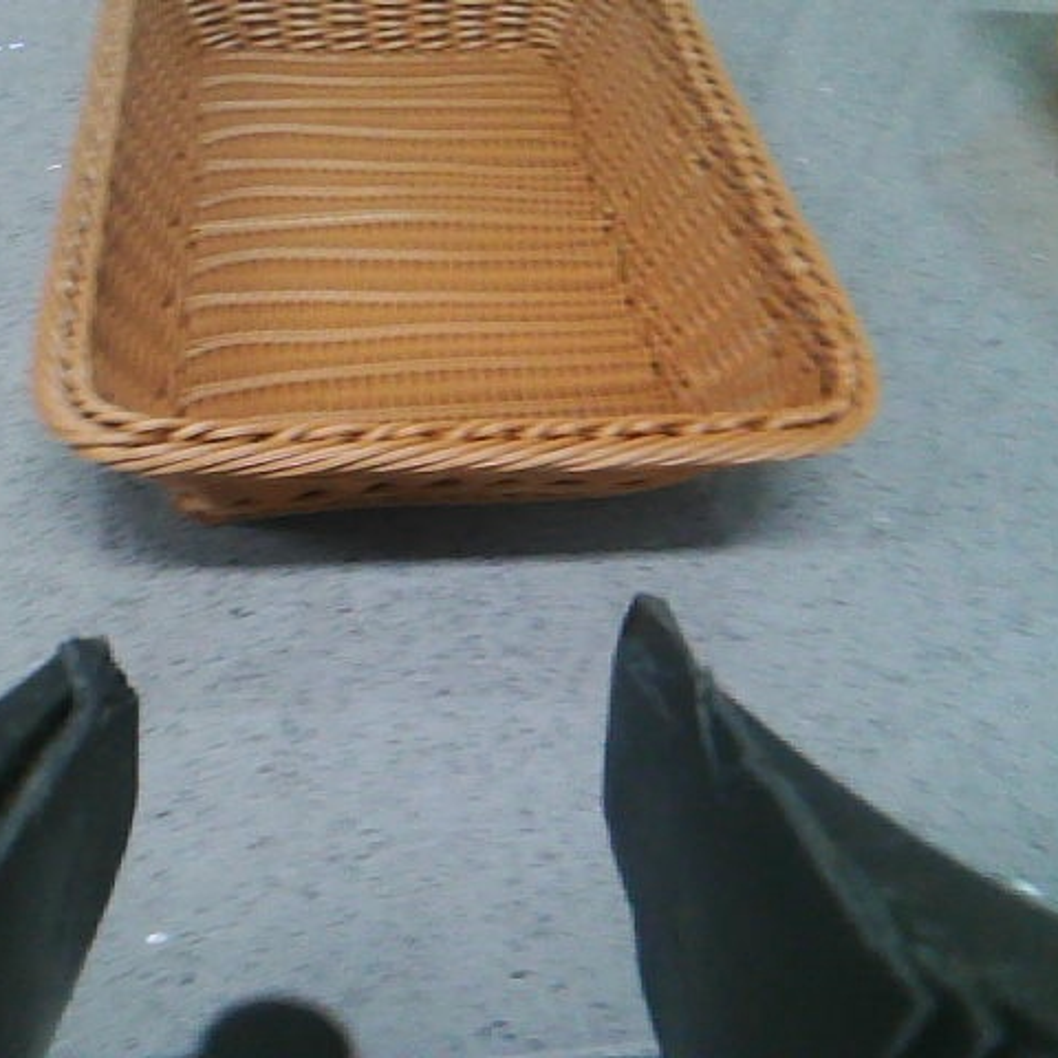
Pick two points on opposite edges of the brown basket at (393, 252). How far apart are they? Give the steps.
Real span ≈ 24.2 cm
Edges: (54, 260), (823, 260)
Apparent span = 823 - 54 = 769 px
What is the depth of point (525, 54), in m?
0.53
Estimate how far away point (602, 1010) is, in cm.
26.2
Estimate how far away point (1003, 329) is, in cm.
44.1
